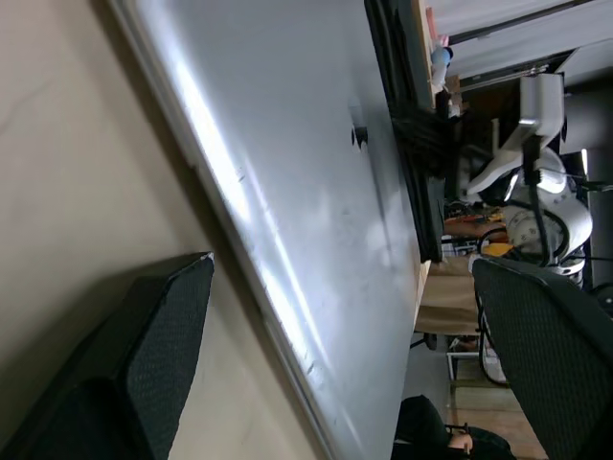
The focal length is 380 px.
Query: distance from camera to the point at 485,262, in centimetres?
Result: 9.6 centimetres.
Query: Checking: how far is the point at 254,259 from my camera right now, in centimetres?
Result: 10.0 centimetres.
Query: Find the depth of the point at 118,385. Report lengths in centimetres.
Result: 5.5 centimetres.
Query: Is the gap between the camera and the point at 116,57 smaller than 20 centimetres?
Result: Yes.
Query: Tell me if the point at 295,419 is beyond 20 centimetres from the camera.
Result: No.
